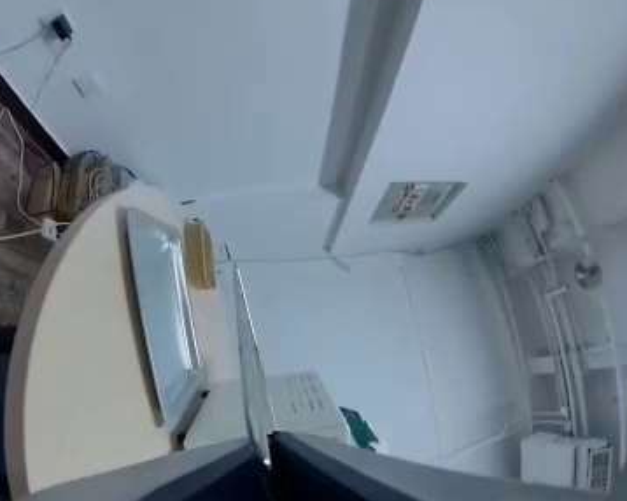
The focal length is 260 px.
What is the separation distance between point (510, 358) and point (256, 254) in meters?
2.48

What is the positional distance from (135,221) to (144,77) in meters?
0.86

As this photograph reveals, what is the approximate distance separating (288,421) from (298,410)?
37 millimetres

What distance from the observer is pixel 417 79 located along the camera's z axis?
941 millimetres

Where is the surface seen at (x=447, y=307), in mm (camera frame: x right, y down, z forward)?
(1199, 466, 2233)

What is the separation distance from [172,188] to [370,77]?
1116mm

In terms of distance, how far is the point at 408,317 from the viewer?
2135 mm

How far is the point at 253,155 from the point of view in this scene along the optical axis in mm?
1324

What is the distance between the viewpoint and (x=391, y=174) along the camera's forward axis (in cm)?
145.2

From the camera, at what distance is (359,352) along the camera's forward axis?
1.94m

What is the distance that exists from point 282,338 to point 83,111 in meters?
1.80

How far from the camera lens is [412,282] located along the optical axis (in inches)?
89.67

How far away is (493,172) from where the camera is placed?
1554mm

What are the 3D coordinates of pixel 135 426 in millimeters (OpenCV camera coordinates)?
(-207, 201, 222)

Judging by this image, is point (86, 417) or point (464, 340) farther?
point (464, 340)

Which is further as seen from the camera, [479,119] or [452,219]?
[452,219]

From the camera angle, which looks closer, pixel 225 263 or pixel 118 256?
pixel 118 256

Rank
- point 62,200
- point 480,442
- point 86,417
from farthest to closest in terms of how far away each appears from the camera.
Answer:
1. point 480,442
2. point 62,200
3. point 86,417

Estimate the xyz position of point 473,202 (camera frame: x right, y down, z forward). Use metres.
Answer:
(1.169, -0.381, 1.865)

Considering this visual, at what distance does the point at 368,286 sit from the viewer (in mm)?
2190

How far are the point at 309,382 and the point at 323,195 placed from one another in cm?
129.9

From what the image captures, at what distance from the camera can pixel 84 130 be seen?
0.88 m

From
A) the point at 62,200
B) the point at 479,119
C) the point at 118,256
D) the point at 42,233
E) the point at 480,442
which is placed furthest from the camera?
the point at 480,442
